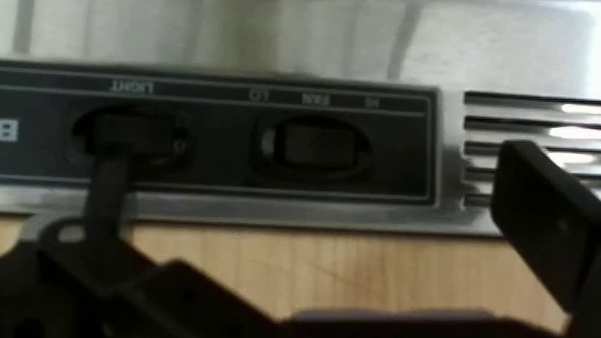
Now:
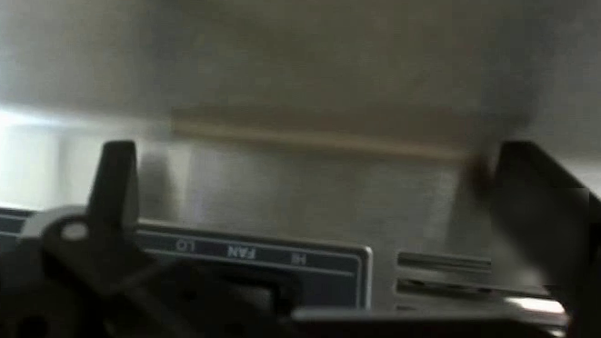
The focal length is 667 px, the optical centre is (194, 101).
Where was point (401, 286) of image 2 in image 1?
[468, 124]
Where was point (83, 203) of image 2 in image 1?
[146, 55]
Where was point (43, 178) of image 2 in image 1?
[100, 31]
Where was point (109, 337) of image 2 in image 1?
on the gripper
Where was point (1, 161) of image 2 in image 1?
[50, 13]
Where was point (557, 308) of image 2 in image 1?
out of view
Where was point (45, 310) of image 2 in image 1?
on the gripper
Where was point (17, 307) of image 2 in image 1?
on the gripper
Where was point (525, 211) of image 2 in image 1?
on the gripper
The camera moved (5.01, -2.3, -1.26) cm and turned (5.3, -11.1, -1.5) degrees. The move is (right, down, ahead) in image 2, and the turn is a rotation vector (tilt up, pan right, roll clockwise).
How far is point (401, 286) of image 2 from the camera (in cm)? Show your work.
Same point in image 1: (468, 124)
Lens distortion: small
With the camera's turn undone = (468, 124) rotated by (-5.3, 11.1, 1.5) degrees = (636, 202)
Parallax in x = 636 − 401 = 235 px
Pixels from centre = 636 − 194 = 442 px
Depth = (focal length × move right − pixels from centre × move ahead) / parallax = (667 × 5.01 − 442 × (-1.26)) / 235 = (3341.67 − (-556.92)) / 235 = 3898.59 / 235 = 16.6 cm
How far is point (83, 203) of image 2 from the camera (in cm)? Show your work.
Same point in image 1: (146, 55)
Lens distortion: small
With the camera's turn undone = (146, 55) rotated by (-5.3, 11.1, 1.5) degrees = (276, 117)
Parallax in x = 276 − 83 = 193 px
Pixels from centre = 276 − 194 = 82 px
Depth = (focal length × move right − pixels from centre × move ahead) / parallax = (667 × 5.01 − 82 × (-1.26)) / 193 = (3341.67 − (-103.32)) / 193 = 3444.99 / 193 = 17.8 cm
